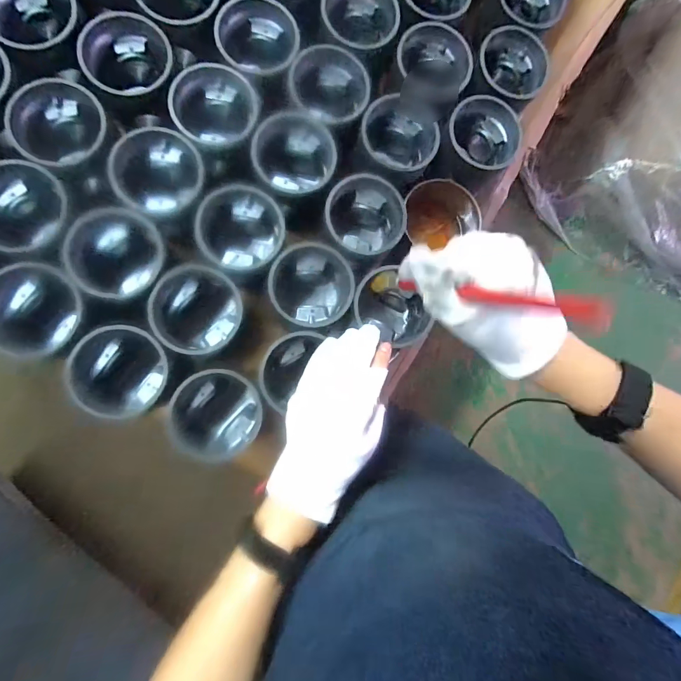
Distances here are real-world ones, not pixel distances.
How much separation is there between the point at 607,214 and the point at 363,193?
1.554 meters

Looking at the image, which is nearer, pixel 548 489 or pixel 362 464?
pixel 362 464

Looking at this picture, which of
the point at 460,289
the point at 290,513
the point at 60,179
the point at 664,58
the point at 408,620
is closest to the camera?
the point at 408,620

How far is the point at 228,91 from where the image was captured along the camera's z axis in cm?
42.9

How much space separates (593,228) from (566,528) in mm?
1480

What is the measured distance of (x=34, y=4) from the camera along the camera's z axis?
0.401 meters

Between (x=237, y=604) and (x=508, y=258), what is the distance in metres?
0.353

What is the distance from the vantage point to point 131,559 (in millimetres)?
1094

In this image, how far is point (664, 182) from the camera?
1.422m

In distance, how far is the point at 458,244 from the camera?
29.2 centimetres

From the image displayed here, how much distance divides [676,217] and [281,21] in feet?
5.709

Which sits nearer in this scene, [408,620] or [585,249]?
[408,620]

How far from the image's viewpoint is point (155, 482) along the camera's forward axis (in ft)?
3.804

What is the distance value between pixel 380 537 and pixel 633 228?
5.901 ft

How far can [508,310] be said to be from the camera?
10.24 inches

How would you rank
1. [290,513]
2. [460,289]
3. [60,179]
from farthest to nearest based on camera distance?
[60,179] → [290,513] → [460,289]

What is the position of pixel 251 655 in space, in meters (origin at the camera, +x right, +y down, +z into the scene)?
(-0.072, 0.254, 0.303)

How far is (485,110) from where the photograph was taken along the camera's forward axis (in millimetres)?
457

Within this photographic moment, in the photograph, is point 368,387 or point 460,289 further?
point 368,387

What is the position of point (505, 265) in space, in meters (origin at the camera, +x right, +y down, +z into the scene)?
(0.118, -0.053, 0.268)

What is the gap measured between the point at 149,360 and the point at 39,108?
292 millimetres

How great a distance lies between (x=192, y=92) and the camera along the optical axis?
1.360 feet

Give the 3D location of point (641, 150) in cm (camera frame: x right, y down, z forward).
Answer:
(112.7, -71.1, 141.0)
